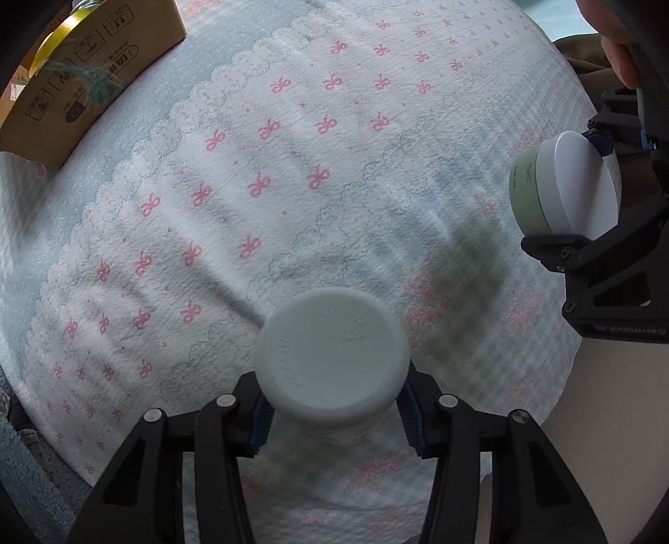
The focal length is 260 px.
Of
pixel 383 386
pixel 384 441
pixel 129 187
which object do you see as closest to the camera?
pixel 383 386

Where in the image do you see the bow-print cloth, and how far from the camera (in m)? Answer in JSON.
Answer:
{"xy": [251, 168], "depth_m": 0.143}

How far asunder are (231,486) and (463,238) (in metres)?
0.192

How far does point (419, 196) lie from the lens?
161mm

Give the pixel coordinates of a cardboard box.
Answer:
(84, 80)

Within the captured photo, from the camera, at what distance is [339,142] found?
0.487 feet

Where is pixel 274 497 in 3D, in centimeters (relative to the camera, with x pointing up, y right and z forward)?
(-17.9, -5.2, 15.9)

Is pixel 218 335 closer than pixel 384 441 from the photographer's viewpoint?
Yes

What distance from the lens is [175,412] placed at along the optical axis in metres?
0.145

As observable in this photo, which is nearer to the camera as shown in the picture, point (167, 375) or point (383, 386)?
point (383, 386)

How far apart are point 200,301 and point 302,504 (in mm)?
191

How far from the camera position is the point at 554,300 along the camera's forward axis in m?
0.193

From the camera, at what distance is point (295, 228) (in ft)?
0.503

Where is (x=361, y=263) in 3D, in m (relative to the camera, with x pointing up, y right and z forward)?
(0.015, 0.016, 0.161)

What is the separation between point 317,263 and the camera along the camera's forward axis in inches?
6.21

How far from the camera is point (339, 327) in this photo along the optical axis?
77 mm

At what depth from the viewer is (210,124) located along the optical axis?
0.133 meters

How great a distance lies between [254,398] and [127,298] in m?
0.134

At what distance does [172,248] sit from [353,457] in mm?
202

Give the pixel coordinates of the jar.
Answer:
(565,184)
